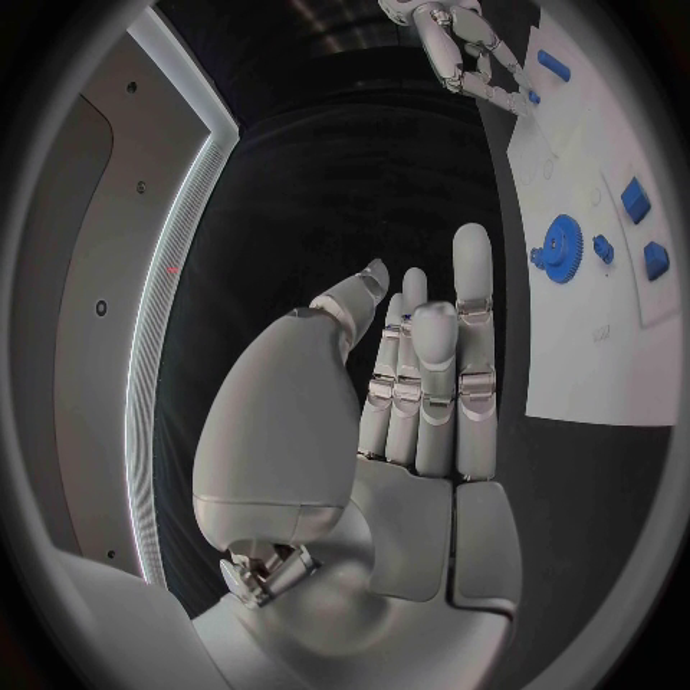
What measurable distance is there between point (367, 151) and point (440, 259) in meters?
0.48

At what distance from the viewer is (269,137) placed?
92.0 cm

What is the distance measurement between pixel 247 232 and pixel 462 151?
951 millimetres

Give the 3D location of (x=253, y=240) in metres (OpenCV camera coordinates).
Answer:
(-0.421, -0.377, 0.769)

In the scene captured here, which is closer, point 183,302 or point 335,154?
point 335,154

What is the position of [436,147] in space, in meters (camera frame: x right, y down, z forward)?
(0.321, -0.583, 0.533)

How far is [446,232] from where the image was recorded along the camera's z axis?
48.5cm

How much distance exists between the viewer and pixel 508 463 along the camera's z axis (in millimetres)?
215

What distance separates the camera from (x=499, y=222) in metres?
0.46

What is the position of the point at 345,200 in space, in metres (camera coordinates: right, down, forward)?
(-0.009, -0.412, 0.621)

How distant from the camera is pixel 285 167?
2.568ft

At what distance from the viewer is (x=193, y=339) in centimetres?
85.2

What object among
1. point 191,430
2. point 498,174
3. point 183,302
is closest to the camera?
point 498,174

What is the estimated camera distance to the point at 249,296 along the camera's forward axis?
2.367ft

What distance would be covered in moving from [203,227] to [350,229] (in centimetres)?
113.4

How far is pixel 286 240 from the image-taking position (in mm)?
691

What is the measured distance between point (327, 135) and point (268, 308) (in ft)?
2.35

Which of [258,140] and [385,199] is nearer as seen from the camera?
[385,199]

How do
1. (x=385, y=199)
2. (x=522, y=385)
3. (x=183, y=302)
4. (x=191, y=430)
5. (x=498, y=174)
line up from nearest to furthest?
(x=522, y=385), (x=498, y=174), (x=385, y=199), (x=191, y=430), (x=183, y=302)

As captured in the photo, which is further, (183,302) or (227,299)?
(183,302)

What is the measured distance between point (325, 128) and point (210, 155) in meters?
1.02

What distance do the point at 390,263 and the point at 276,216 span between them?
21.14 inches

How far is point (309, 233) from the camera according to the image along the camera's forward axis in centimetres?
65.4
